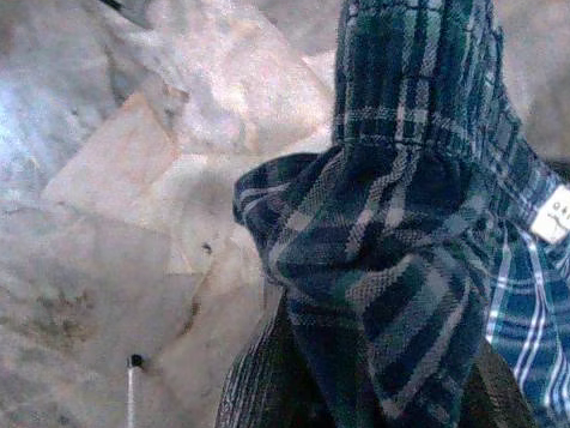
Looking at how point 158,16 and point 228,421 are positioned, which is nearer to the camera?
point 228,421

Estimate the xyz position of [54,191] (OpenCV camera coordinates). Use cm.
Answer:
(-49.7, -4.8, 108.9)

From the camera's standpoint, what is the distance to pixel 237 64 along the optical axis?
3.116ft

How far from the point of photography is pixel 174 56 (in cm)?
102.0

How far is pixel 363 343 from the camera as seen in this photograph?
0.201 ft

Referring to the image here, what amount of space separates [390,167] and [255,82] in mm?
885

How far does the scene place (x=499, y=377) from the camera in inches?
2.48

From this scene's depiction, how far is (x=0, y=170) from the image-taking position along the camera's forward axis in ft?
3.867

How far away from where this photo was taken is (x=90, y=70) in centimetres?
111.7

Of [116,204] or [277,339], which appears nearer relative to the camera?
[277,339]

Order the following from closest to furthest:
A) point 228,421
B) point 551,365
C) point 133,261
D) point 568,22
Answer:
point 228,421 < point 551,365 < point 568,22 < point 133,261

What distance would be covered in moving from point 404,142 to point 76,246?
1.059 metres

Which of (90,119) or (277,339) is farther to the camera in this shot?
(90,119)

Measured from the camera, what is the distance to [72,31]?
3.826 ft

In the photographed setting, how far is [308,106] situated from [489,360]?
0.831 metres

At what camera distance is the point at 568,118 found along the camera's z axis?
0.698 m

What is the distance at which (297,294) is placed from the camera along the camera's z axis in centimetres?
6.8

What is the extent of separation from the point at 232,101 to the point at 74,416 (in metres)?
0.678

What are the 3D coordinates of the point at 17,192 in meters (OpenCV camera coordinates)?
(-0.601, -0.047, 1.140)

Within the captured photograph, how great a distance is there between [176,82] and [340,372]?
100.9 centimetres

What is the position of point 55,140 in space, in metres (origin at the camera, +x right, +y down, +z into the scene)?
(-0.506, -0.160, 1.120)

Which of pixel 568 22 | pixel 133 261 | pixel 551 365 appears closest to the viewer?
pixel 551 365

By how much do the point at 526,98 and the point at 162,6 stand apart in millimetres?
753
